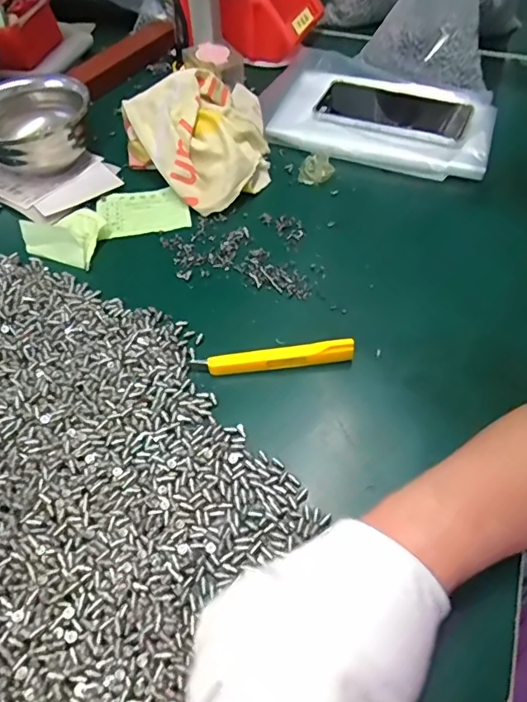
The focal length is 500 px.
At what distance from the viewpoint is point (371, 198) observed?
0.51 m

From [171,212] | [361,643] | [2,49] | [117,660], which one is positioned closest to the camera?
[361,643]

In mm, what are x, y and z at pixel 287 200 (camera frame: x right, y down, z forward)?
(24, -154, 512)

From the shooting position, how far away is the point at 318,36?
2.412ft

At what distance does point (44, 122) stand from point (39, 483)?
404 mm

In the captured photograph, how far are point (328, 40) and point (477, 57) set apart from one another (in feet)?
0.80

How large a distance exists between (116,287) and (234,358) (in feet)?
0.47

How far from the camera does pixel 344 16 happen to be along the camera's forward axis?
692mm

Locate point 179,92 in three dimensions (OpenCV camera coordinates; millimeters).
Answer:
(-84, -259, 499)

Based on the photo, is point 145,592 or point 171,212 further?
point 171,212

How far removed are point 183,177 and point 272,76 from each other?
27.1cm

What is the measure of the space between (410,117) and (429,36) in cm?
8.9

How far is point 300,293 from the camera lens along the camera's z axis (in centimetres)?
43.9

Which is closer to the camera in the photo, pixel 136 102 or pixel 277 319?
pixel 277 319

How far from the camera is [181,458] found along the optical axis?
351 millimetres

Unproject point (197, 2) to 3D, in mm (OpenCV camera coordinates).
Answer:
(-78, -415, 594)

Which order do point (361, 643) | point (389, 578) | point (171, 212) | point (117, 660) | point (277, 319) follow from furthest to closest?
1. point (171, 212)
2. point (277, 319)
3. point (117, 660)
4. point (389, 578)
5. point (361, 643)

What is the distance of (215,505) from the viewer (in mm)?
332

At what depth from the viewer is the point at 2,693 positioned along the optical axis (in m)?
0.27

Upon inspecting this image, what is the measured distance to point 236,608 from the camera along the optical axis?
0.23m

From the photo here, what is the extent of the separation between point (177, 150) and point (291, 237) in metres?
0.15

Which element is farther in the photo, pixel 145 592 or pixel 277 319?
pixel 277 319

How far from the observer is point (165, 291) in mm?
449
